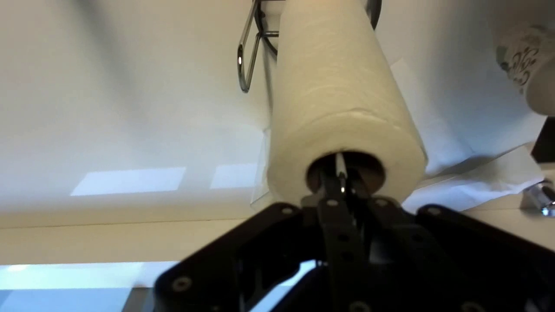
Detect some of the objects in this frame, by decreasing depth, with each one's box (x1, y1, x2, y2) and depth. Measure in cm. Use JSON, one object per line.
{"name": "white paper sheet", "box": [403, 146, 544, 213], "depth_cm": 54.9}
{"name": "white patterned paper cup", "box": [496, 23, 555, 115], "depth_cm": 37.5}
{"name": "white paper towel roll", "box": [268, 0, 426, 205], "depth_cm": 15.6}

